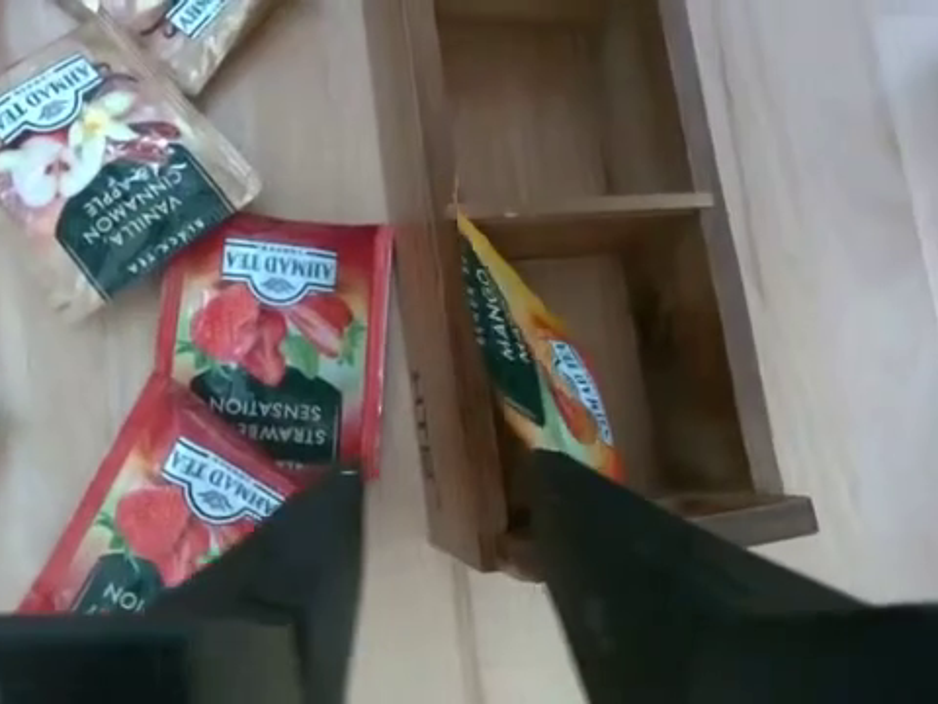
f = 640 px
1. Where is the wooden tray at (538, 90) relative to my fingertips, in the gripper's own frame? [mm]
Right 40 millimetres; up 68 millimetres; forward 128 millimetres.
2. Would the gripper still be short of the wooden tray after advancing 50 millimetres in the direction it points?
Yes.
